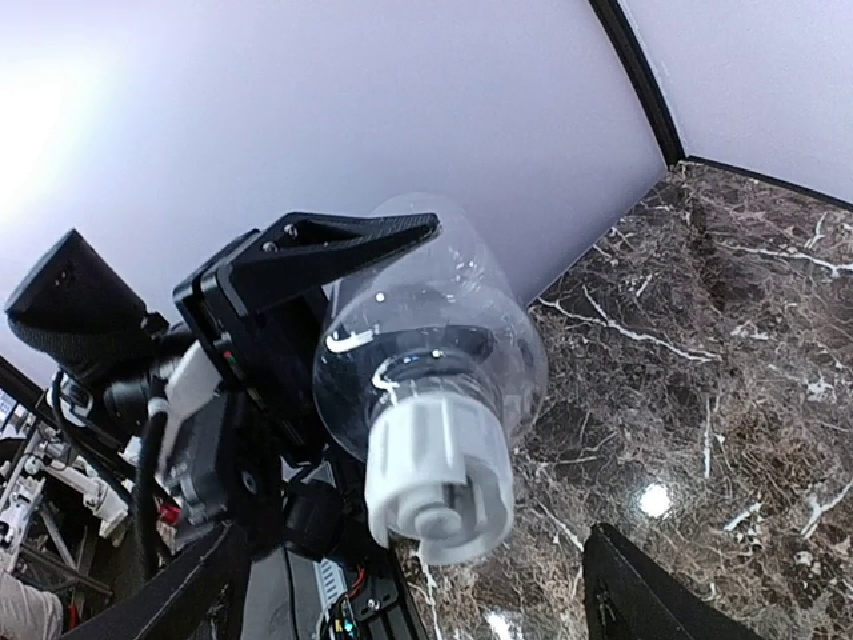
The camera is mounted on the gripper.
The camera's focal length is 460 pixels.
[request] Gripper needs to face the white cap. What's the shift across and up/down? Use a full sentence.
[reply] In the plane at right angles to the fingers, the tool must move to align with the white cap by 0.4 centimeters right and 2.8 centimeters up.
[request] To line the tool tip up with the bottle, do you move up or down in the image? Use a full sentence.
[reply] In the wrist camera image, pointing straight at the bottle requires the gripper to move up.
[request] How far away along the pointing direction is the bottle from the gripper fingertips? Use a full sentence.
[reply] Measured along the approach axis, the fingertips are short of the bottle by 3.1 centimeters.
